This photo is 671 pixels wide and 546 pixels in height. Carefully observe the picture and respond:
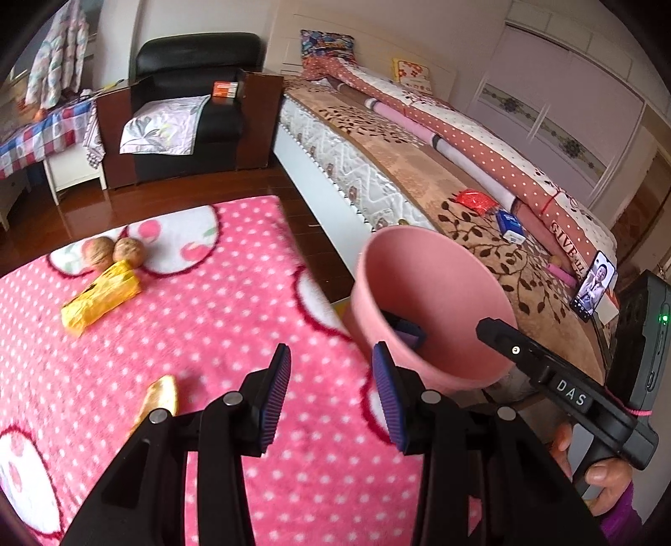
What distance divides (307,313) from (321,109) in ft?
2.77

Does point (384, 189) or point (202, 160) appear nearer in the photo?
point (384, 189)

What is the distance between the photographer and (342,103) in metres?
0.87

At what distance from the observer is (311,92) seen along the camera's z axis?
3.045ft

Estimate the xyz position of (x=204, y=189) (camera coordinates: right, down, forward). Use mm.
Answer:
(-623, -458, 1070)

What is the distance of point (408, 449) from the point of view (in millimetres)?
64

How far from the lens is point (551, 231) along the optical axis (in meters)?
0.43

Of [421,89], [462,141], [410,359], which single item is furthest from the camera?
[421,89]

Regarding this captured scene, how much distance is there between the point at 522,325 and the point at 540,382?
0.33m

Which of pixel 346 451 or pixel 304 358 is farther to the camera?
pixel 304 358

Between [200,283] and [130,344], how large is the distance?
0.09 metres

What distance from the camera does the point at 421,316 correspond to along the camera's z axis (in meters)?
0.43

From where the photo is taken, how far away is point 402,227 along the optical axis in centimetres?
31.9

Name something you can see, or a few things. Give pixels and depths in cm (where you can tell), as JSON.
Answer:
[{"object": "pink dotted blanket", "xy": [209, 319], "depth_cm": 21.0}, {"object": "orange peel", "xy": [161, 399], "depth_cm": 14.5}, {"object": "bed", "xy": [419, 159], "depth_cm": 59.9}, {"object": "yellow wrapper", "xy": [100, 298]}, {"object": "black armchair", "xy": [221, 124], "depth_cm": 94.5}, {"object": "blue box", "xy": [509, 224], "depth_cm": 43.6}]

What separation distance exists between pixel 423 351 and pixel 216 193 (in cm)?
110.5

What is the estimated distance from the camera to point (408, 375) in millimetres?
94

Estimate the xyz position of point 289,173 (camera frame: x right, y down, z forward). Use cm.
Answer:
(-20.8, -52.6, 112.5)

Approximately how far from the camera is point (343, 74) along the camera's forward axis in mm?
981
